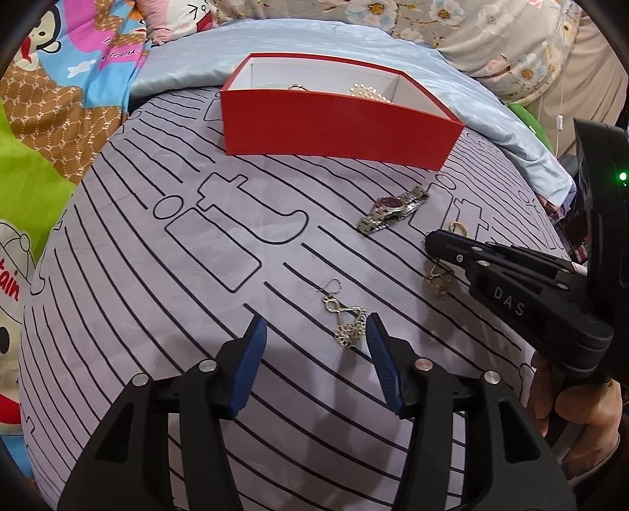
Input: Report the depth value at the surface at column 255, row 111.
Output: 16.6 cm
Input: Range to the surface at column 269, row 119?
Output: 17.4 cm
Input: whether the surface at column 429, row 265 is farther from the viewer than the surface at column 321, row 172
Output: Nope
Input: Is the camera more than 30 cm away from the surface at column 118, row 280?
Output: Nope
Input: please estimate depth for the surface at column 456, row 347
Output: 13.7 cm
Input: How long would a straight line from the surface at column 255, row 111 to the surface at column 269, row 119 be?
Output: 1.4 cm
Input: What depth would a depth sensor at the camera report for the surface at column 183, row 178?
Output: 17.8 cm
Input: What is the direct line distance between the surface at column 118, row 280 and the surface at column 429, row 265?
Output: 22.4 cm
